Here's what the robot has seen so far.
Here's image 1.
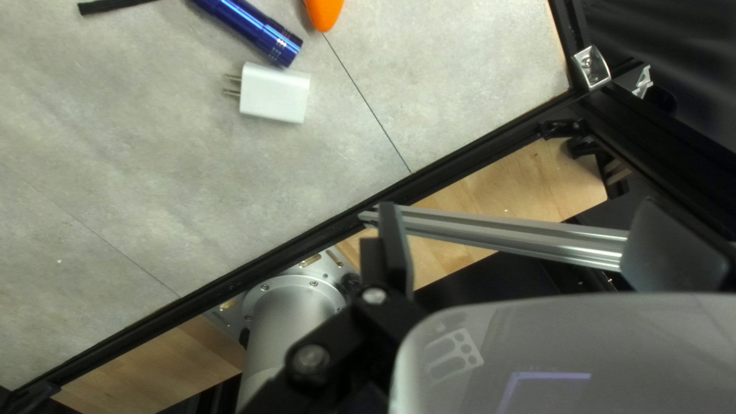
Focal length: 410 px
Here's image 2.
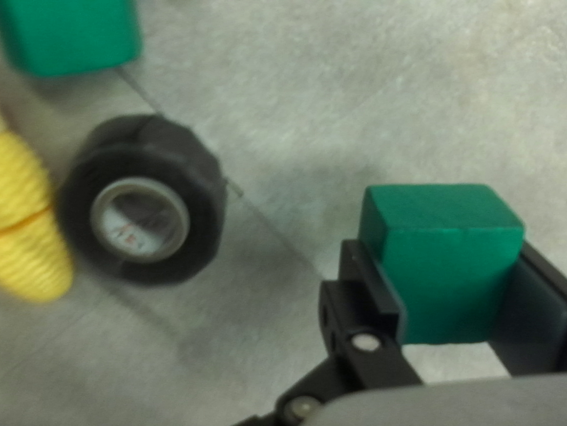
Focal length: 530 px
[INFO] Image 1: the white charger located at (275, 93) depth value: 32.5 centimeters
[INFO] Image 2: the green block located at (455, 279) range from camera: 14.4 centimeters
